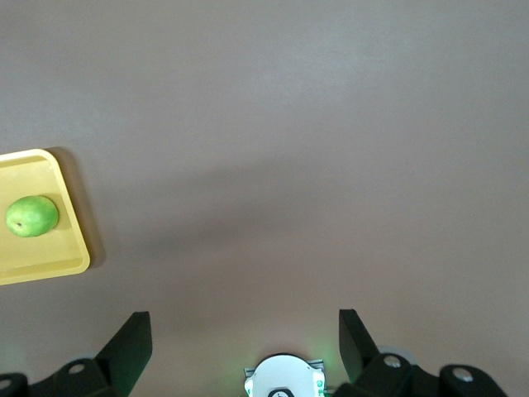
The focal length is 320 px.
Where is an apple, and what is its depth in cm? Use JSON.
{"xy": [31, 215], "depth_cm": 59.5}
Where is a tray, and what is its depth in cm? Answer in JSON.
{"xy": [30, 173], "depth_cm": 64.1}
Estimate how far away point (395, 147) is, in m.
0.600
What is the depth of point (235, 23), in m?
0.554
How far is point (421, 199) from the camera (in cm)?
62.5
